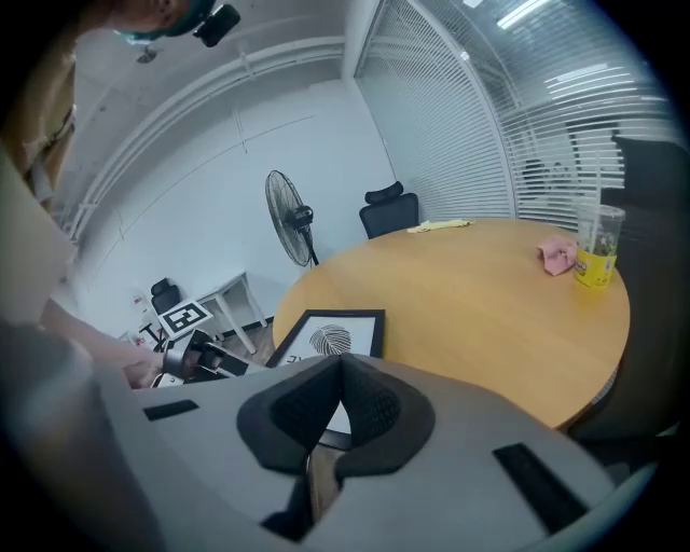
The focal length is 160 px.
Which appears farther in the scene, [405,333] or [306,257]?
[306,257]

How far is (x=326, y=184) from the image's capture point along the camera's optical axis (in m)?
1.59

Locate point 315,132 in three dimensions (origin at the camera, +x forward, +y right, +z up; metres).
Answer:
(1.422, -0.305, 1.510)

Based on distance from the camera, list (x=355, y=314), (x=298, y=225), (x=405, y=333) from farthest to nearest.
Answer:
1. (x=298, y=225)
2. (x=355, y=314)
3. (x=405, y=333)

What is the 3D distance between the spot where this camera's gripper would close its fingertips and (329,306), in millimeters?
268

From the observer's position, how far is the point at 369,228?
55.78 inches

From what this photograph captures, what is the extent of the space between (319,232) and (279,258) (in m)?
0.54

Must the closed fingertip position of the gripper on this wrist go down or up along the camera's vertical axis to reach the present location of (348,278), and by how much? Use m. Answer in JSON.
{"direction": "up", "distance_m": 0.033}

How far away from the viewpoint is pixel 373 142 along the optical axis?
1.42 metres

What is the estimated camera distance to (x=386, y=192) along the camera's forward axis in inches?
53.27

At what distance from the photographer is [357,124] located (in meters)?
1.38

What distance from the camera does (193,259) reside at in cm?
162.4

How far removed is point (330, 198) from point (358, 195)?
0.30 meters

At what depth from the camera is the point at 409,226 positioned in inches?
49.64

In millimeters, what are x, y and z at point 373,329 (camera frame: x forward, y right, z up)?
(242, 46, -89)

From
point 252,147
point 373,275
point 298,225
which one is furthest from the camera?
point 252,147

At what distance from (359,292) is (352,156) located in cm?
166.4

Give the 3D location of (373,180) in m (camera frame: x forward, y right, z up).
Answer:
(1.541, 0.308, 0.948)

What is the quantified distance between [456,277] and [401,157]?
1.39m

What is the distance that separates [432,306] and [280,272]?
180.6 cm

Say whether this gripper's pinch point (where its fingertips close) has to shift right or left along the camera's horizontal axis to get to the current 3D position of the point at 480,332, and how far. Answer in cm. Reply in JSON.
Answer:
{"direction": "right", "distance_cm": 18.3}

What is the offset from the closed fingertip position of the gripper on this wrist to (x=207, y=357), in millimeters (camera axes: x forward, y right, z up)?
(48, -164, -54)

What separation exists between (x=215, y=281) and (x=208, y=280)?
10.0 centimetres

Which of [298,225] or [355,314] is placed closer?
[355,314]

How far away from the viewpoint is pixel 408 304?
28.1cm

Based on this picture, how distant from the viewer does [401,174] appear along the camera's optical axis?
132.9cm

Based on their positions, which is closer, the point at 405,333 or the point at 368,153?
the point at 405,333
